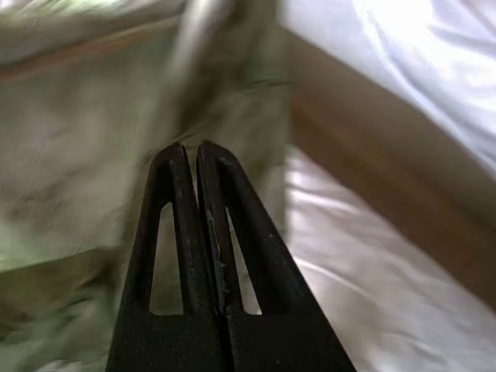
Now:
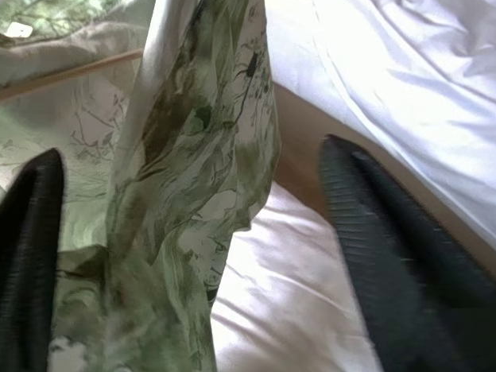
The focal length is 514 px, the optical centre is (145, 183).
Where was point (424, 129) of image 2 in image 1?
[472, 95]
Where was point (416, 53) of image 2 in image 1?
[468, 10]
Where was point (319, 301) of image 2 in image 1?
[354, 295]
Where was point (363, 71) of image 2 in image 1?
[406, 30]
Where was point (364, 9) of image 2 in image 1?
out of view
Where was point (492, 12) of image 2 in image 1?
out of view
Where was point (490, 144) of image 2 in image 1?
out of view
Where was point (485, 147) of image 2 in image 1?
out of view
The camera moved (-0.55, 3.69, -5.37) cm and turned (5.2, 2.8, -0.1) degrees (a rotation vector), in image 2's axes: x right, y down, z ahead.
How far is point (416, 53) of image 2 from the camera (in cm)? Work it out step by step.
Match in image 1: (468, 10)
Lens distortion: too large to triangulate
Depth ≈ 114.7 cm
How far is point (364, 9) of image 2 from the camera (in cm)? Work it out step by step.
Match in image 1: out of view, so can't triangulate
Depth ≈ 125.9 cm
